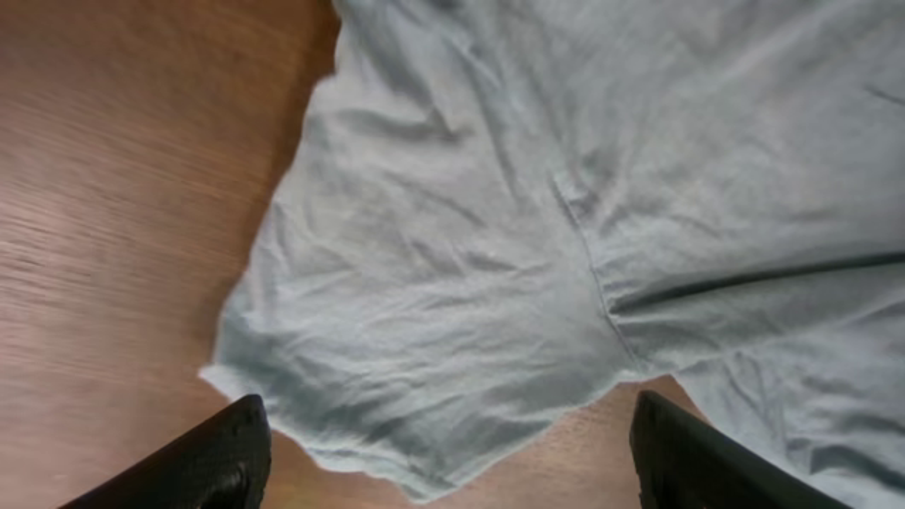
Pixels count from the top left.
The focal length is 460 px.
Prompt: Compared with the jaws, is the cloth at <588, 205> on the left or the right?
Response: Right

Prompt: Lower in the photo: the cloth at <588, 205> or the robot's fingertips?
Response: The robot's fingertips

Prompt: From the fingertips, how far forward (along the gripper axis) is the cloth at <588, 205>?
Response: 11.0 centimetres

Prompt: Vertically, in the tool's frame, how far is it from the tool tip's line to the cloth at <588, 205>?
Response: Up: 0.7 centimetres

